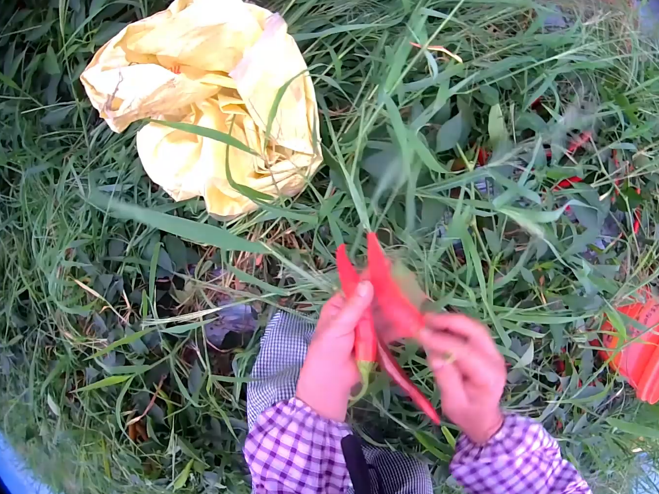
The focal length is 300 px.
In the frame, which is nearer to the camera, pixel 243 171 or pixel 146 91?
pixel 146 91

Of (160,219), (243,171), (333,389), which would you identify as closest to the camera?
(160,219)

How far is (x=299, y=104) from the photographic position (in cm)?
35.1

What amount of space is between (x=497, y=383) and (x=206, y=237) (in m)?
0.27

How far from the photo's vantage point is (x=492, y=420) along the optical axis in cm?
22.6

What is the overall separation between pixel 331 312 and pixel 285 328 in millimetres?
191

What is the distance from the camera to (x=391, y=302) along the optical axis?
0.910 ft

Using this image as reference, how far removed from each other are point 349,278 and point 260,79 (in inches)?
8.93

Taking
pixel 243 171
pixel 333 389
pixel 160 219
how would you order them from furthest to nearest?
pixel 243 171
pixel 333 389
pixel 160 219

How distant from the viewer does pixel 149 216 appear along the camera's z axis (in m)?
0.22

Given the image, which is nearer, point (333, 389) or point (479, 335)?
point (479, 335)

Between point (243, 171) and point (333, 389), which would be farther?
point (243, 171)

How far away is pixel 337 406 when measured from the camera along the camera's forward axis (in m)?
0.27

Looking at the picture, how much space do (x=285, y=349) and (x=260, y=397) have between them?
87mm

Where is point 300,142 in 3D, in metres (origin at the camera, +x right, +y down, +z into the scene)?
(-0.041, -0.132, 0.370)

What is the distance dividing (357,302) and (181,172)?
0.32 metres

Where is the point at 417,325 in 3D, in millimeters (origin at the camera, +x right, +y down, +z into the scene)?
(76, 70, 252)

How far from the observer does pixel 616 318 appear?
0.28 meters

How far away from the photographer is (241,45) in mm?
244

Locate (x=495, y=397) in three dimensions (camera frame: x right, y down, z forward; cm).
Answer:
(14.2, 14.2, 21.8)

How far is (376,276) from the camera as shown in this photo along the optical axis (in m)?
0.31

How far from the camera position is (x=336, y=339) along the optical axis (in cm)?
28.2

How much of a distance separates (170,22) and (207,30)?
0.141 ft
